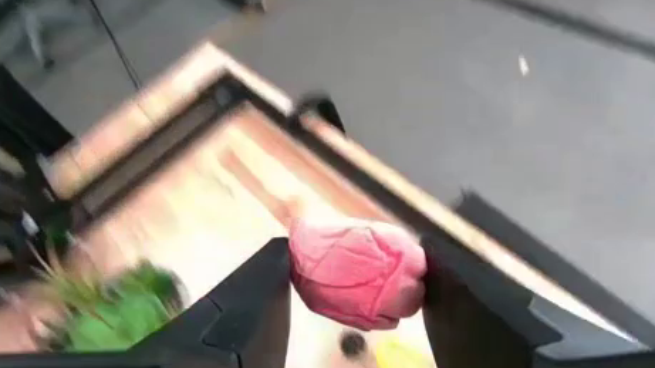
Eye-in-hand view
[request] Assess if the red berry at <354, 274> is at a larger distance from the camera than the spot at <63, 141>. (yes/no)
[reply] no
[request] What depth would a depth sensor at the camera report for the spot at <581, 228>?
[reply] 135.5 centimeters
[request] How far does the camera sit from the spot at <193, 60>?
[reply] 78.2 centimeters
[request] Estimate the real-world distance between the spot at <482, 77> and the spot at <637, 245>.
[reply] 80.0 centimeters
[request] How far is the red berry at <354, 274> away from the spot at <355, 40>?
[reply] 210.2 centimeters
